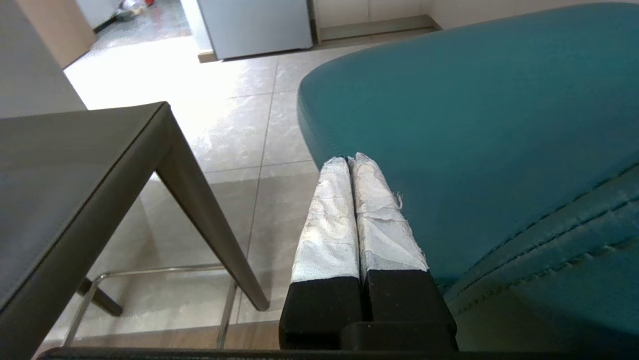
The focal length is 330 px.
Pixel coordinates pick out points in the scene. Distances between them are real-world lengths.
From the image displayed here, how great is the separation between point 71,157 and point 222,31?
1.902 metres

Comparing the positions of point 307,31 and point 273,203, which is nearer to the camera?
point 273,203

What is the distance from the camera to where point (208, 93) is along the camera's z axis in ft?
5.864

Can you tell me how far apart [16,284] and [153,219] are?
91.6 centimetres

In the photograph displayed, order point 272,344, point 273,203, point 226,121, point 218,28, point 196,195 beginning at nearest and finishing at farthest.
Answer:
point 196,195
point 272,344
point 273,203
point 226,121
point 218,28

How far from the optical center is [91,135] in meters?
0.375

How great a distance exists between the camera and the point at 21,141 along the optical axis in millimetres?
377

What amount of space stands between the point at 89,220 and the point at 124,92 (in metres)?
1.986

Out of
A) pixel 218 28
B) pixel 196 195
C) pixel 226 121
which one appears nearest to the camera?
pixel 196 195

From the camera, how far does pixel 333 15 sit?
208.6 cm

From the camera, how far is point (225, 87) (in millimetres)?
1820

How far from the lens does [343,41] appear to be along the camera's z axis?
6.994 feet

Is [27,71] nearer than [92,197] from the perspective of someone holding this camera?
No

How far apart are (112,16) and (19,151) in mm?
3682

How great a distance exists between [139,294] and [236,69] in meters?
1.508

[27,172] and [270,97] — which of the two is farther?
[270,97]

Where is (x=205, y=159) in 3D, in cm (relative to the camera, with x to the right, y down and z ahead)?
(-46.7, -9.8, 132.2)

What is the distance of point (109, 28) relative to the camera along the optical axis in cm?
313.4

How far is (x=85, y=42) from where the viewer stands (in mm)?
2772

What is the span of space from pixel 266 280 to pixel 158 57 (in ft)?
6.989

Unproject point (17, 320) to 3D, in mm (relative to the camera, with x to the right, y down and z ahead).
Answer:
(-224, 101, 236)

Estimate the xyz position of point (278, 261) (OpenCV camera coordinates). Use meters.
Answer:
(-0.118, 0.224, 0.924)

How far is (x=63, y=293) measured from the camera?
10.77 inches
